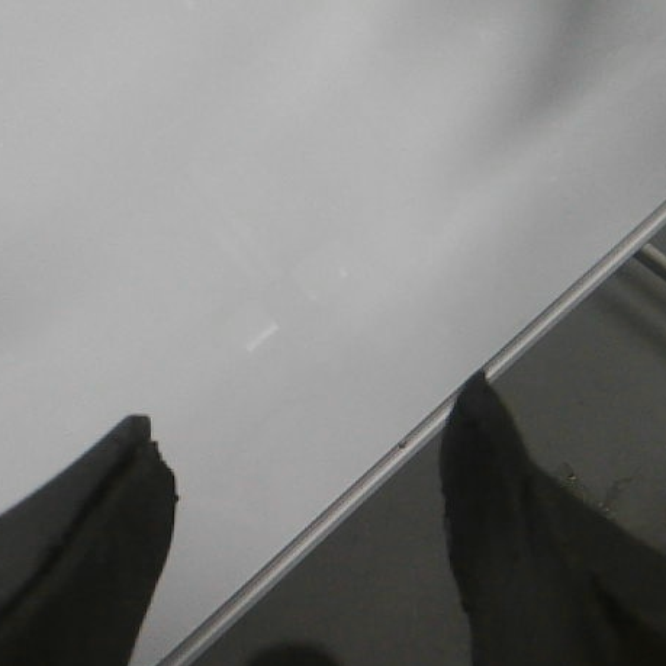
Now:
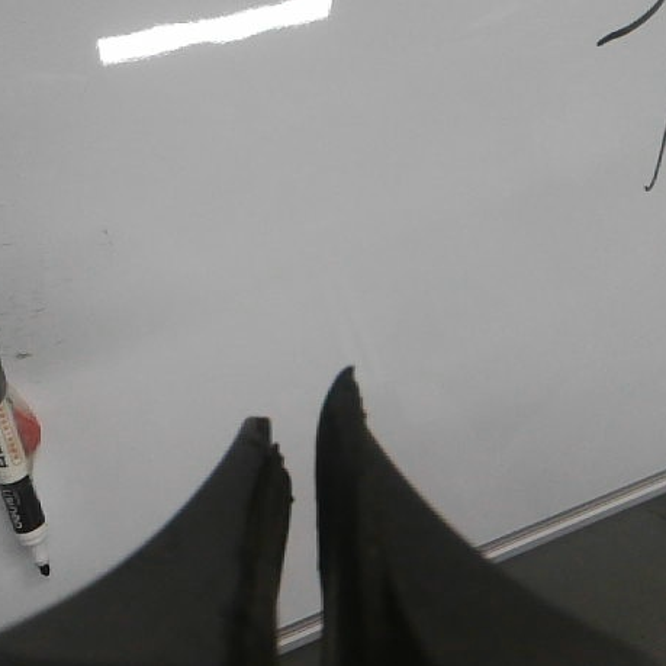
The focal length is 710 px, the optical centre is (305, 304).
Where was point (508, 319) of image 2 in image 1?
[358, 229]
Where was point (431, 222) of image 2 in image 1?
[243, 164]
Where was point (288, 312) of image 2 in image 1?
[123, 315]
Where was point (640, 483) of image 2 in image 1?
[530, 326]
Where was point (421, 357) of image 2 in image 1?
[283, 300]
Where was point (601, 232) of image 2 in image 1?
[423, 108]
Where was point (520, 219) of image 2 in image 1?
[336, 126]
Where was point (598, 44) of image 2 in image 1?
out of view
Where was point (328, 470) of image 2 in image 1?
on the gripper
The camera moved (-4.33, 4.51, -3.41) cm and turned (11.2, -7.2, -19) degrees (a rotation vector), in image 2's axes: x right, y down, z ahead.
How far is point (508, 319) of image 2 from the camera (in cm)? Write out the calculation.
Same point in image 1: (358, 229)
Lens distortion: small
With the camera's turn undone = (358, 229) rotated by (-11.2, 7.2, 19) degrees = (447, 403)
Parallax in y = 403 - 319 = 84 px
Pixels from centre = 403 - 304 = 99 px
Depth = (focal length · move down - pixels from centre · move ahead) / parallax = (710 · 4.51 - 99 · (-3.41)) / 84 = (3202.1 - (-337.59)) / 84 = 3539.69 / 84 = 42.1 cm
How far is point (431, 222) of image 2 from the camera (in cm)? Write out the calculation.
Same point in image 1: (243, 164)
Lens distortion: small
With the camera's turn undone = (243, 164) rotated by (-11.2, 7.2, 19) degrees = (357, 305)
Parallax in y = 305 - 222 = 83 px
Pixels from centre = 305 - 304 = 1 px
Depth = (focal length · move down - pixels from centre · move ahead) / parallax = (710 · 4.51 - 1 · (-3.41)) / 83 = (3202.1 - (-3.41)) / 83 = 3205.51 / 83 = 38.6 cm
